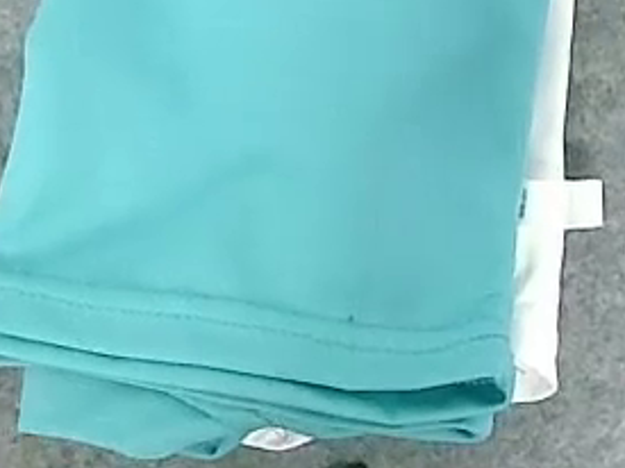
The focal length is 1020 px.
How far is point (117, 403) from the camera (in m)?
0.255
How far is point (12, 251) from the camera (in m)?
0.262
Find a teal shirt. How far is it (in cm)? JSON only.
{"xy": [287, 123], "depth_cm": 27.5}
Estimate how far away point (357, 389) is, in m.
0.258
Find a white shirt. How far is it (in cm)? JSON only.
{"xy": [555, 123], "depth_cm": 29.3}
